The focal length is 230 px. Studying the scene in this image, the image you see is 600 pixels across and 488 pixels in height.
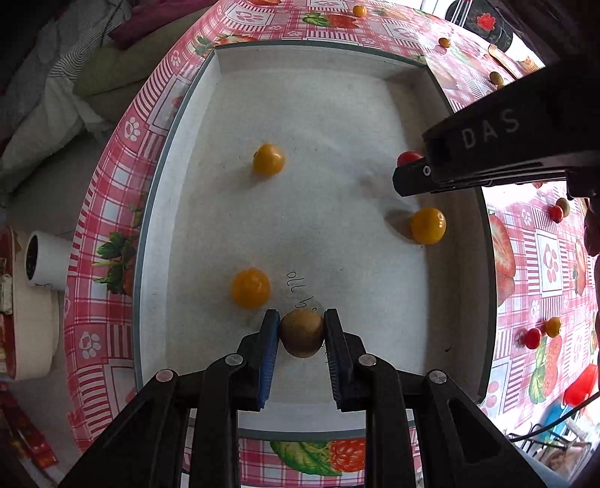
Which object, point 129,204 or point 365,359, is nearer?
point 365,359

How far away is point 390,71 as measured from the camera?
166 mm

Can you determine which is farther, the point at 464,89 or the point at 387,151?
the point at 464,89

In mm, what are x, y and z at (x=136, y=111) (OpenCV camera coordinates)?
(-124, -109, 114)

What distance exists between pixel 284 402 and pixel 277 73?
27.1 cm

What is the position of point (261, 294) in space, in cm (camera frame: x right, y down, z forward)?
(-2.1, 2.0, 11.9)

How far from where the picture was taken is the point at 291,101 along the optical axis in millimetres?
164

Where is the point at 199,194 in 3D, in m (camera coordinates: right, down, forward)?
(-0.072, -0.043, 0.146)

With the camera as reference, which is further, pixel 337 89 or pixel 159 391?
pixel 337 89

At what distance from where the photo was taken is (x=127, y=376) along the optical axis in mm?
112

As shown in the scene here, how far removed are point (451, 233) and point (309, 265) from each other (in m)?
0.107

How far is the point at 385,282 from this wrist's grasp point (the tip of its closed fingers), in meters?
0.055

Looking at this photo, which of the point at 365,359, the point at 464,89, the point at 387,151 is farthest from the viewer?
the point at 464,89

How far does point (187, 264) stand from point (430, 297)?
0.530 feet

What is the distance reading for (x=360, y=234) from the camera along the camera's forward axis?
0.142m

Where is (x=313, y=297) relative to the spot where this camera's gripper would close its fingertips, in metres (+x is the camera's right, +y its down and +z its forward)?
(0.007, -0.010, 0.003)

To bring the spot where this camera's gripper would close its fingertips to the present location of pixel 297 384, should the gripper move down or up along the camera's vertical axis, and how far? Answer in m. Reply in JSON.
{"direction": "down", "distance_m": 0.043}

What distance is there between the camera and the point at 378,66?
16.3cm

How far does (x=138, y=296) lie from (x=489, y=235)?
0.699 feet

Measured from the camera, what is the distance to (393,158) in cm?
15.4

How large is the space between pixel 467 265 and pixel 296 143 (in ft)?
0.493

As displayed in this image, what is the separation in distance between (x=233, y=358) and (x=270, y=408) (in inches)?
2.76

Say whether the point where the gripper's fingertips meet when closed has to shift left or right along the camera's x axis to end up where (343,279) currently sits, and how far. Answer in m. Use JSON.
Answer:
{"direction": "right", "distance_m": 0.025}

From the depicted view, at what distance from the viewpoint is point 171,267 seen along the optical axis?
0.136m

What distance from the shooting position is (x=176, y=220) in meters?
0.142

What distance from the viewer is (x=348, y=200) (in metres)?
0.146

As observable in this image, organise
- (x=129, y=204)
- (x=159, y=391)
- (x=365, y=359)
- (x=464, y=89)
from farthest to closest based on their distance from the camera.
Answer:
(x=464, y=89), (x=129, y=204), (x=365, y=359), (x=159, y=391)
